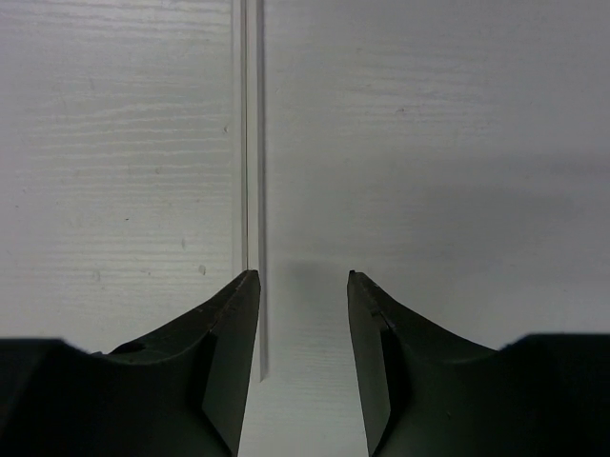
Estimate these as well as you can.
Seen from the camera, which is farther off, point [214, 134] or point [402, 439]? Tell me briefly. Of point [214, 134] and point [402, 439], the one with the larger depth is point [214, 134].
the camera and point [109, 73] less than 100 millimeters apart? no
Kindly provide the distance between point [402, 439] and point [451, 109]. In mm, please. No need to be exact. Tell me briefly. Point [402, 439] and point [451, 109] are 132 millimeters apart.
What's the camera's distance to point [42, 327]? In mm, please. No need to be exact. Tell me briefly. Point [42, 327] lies at roughly 192 millimeters from the camera.
